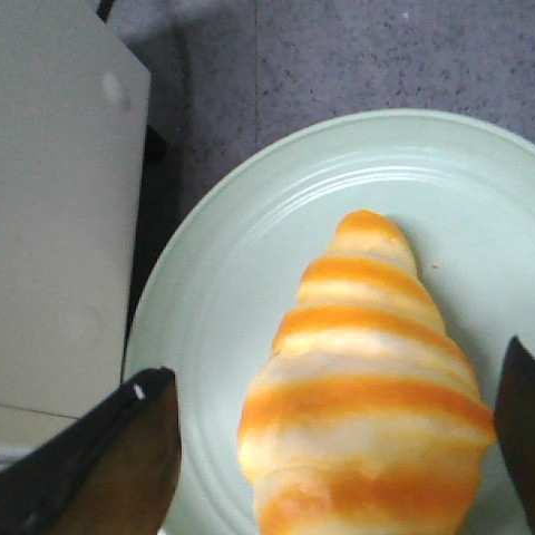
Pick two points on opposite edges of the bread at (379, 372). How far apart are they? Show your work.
Physical size: about 7.0 cm
Edge pixels: (258, 372), (474, 372)
Size in the image = 474 - 258 = 216 px
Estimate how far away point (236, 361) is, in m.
0.240
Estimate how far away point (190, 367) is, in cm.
23.9
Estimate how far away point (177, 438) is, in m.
0.116
